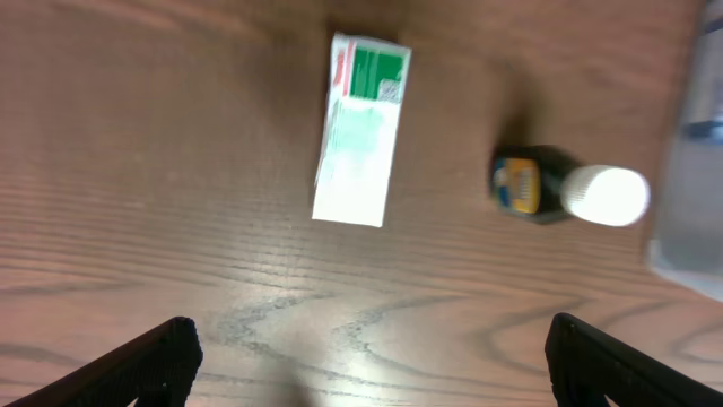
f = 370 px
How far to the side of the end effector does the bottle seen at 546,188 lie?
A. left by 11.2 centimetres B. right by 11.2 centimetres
B.
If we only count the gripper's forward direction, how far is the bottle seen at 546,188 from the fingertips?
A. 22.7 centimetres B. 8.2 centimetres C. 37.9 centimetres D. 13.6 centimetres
D.
